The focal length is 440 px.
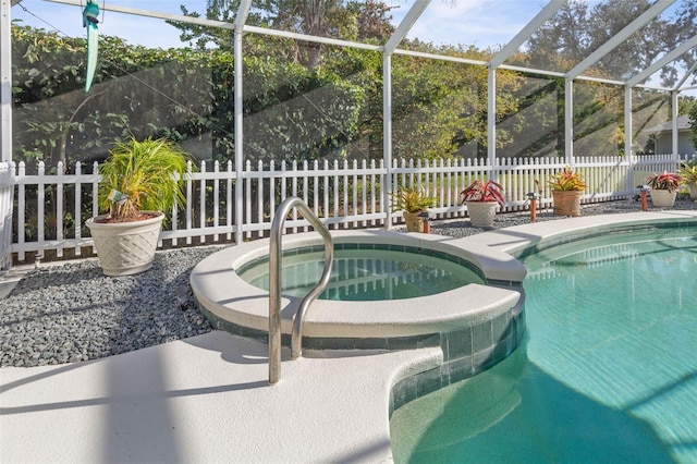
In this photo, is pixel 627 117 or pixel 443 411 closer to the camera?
pixel 443 411

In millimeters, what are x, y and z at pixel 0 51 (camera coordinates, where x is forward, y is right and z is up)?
(4207, -3360, 1740)

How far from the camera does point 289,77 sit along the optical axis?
6.63 meters

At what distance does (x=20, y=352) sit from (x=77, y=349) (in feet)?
0.89

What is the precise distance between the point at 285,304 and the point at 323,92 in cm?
524

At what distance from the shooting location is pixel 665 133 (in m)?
16.5

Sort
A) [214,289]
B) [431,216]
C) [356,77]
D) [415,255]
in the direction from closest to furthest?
[214,289] → [415,255] → [431,216] → [356,77]

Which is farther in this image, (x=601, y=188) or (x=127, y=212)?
(x=601, y=188)

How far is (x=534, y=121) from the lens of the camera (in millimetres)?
13445

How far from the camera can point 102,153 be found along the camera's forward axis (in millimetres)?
5199

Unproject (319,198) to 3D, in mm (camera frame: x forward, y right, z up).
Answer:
(7051, -467, 537)

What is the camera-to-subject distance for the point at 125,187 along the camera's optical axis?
13.1 ft

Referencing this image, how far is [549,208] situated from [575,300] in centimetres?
557

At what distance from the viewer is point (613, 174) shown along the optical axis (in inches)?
378

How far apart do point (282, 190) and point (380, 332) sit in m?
4.11

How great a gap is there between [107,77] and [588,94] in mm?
12428

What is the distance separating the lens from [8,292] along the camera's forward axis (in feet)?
11.3

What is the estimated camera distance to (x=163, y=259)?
4.57 m

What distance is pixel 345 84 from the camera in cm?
716

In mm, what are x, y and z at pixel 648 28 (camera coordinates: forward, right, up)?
(8141, 5606, 3795)

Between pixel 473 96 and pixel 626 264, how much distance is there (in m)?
8.88

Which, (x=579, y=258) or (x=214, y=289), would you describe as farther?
(x=579, y=258)

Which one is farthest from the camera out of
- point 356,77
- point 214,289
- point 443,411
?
point 356,77
